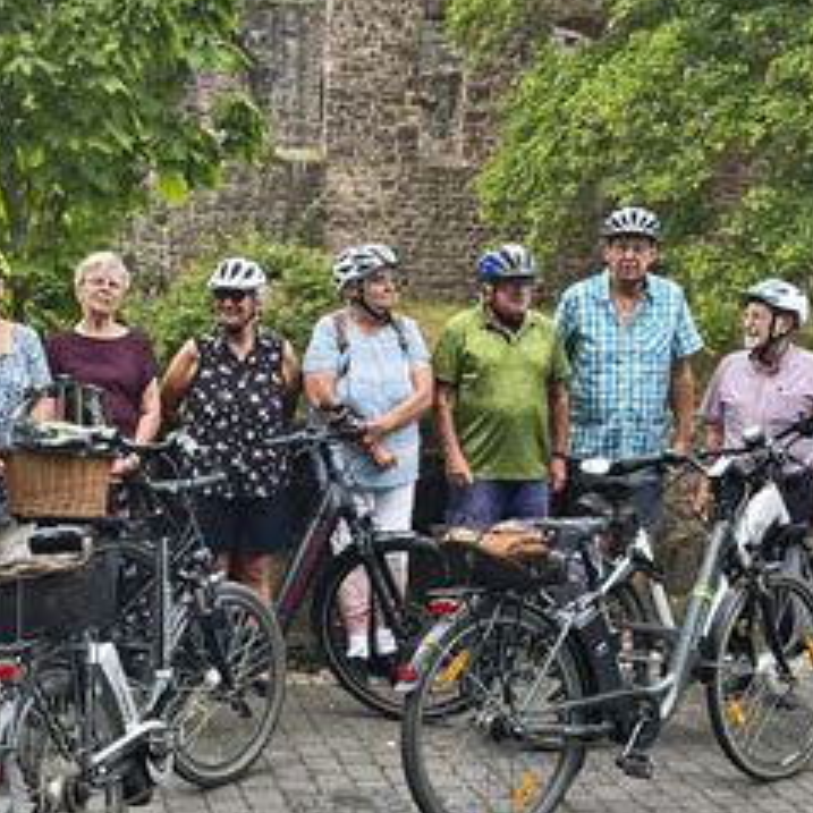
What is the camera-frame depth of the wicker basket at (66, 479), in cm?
518.0
